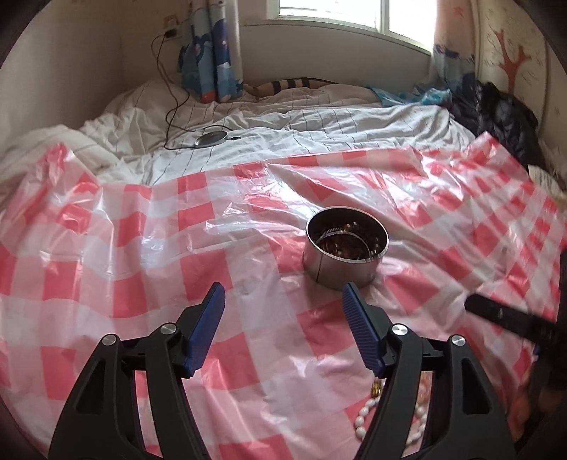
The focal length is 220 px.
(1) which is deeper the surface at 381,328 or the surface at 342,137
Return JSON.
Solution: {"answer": "surface at 342,137"}
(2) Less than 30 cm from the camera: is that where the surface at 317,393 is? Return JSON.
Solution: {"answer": true}
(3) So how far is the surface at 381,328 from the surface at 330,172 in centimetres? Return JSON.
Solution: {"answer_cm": 36.8}
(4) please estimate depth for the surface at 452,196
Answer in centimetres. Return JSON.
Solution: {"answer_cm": 33.2}
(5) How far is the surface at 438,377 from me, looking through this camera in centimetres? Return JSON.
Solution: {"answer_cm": 5.3}
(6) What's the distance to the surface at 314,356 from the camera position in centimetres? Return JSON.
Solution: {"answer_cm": 18.2}
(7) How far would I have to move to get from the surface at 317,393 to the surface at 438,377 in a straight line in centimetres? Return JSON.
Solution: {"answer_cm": 13.3}
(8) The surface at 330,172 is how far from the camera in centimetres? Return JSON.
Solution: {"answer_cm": 40.6}
